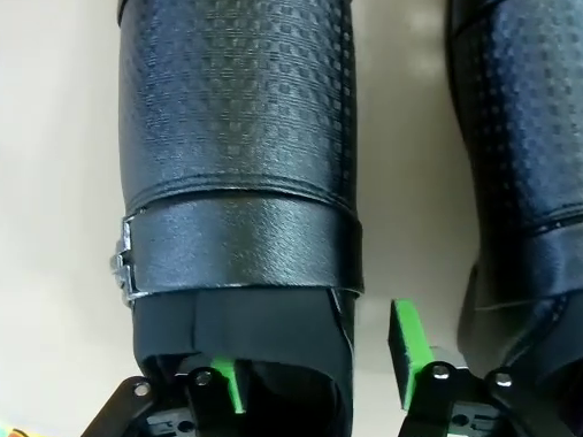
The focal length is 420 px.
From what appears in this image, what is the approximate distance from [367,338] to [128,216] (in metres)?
0.16

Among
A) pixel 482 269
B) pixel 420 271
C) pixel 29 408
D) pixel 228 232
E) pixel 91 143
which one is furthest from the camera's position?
pixel 29 408

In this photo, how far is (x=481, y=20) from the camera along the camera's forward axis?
120mm

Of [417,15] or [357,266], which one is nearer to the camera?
[357,266]

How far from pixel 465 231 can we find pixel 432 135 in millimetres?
53

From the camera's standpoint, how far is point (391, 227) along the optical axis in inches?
7.51

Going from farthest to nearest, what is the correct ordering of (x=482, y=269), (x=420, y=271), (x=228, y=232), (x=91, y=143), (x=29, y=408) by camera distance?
(x=29, y=408) > (x=420, y=271) > (x=91, y=143) > (x=482, y=269) > (x=228, y=232)

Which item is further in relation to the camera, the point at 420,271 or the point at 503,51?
the point at 420,271

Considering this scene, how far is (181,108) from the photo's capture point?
0.11 meters

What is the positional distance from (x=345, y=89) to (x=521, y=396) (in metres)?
0.10

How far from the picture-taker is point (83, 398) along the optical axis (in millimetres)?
264

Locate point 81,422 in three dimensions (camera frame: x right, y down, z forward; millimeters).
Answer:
(-171, 164, 280)

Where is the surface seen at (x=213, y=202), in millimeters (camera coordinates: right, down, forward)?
(-19, -4, 102)

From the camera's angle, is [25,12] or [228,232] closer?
[228,232]

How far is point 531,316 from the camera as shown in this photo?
0.12m

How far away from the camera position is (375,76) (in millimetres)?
160

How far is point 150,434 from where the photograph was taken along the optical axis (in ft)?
0.30

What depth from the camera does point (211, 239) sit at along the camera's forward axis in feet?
0.33

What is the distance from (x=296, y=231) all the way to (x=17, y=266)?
19.9 centimetres

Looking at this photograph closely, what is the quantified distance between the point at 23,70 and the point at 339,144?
0.16m

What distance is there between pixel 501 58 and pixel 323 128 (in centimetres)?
6.5

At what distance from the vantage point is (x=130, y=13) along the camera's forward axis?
0.12 m

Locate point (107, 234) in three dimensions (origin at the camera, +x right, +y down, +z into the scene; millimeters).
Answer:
(-93, 8, 198)
